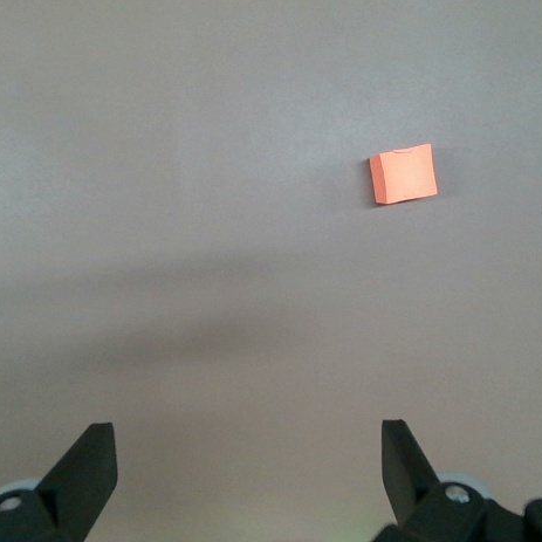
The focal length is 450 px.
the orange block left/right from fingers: Right by 161 millimeters.
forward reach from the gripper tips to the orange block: 392 millimeters.
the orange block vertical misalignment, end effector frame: Up by 123 millimeters.
